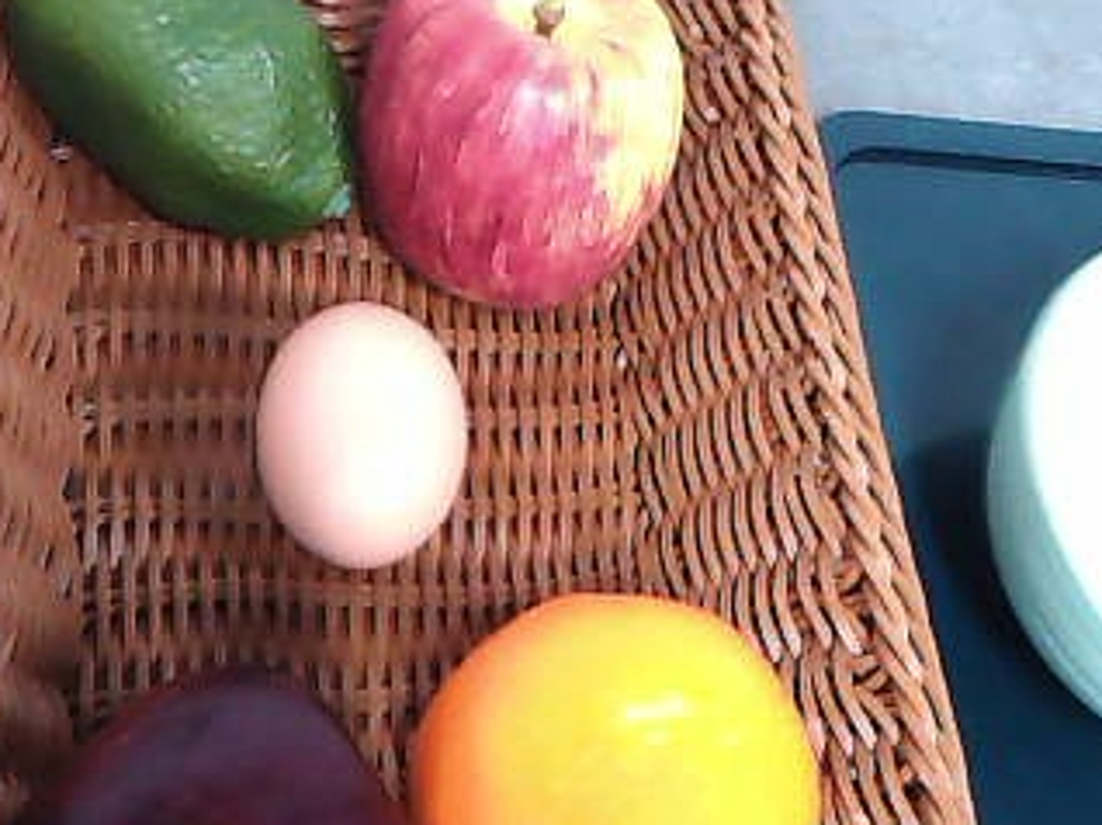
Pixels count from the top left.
Scanning the photo from its right edge to its left, does the centre come before or after the egg at column 358, row 414?

before

Suppose the orange at column 611, row 771 got nudged directly away from the egg at column 358, row 414. Would it move to the right or left in the image?

right

Suppose the orange at column 611, row 771 gets carried past the green fruit at column 157, row 43 to its far side. Would it go left or right across the image?

left

If a pointer landed on the green fruit at column 157, row 43 when it was meant for the apple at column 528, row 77, which direction would correct it, right or left?

right

A curtain is lowered over the photo from its top edge. Which of the apple or the egg at column 358, row 414 gets covered first?

the apple

Turn the image a quarter turn counterclockwise. Which of the orange at column 611, row 771 or the egg at column 358, row 414 would then be further left?

the egg

